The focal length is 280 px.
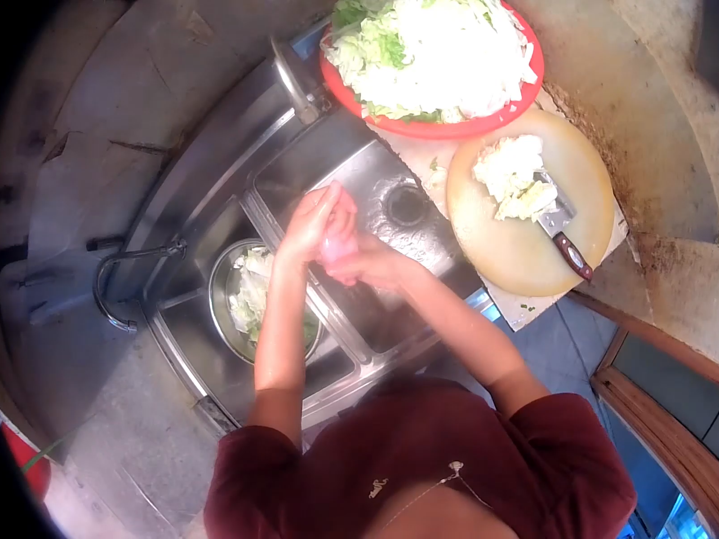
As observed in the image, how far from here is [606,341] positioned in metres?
1.056

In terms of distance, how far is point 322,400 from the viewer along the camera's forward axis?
58.4 centimetres

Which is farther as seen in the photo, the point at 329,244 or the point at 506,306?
the point at 506,306

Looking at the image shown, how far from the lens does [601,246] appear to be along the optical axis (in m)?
0.372

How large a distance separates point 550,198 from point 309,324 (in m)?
0.692

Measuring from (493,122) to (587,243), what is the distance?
290 millimetres

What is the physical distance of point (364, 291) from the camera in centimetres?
73.3

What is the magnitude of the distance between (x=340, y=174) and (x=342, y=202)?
1.680 ft

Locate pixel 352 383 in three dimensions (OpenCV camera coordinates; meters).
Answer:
(-0.019, 0.243, 0.559)

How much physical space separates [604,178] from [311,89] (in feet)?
1.874

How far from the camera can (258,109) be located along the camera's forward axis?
1.459ft

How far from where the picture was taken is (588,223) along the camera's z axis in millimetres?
368

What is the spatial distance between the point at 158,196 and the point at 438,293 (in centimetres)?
58.7

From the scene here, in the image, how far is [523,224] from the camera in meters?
0.391

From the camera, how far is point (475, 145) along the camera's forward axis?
0.400 metres

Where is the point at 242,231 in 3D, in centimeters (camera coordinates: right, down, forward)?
(-33.3, -10.4, 72.9)

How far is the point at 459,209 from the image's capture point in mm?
421

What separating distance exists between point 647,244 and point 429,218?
1.877 feet

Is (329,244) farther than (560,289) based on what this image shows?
No

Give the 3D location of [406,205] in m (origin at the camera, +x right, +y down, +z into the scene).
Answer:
(0.129, -0.180, 0.753)
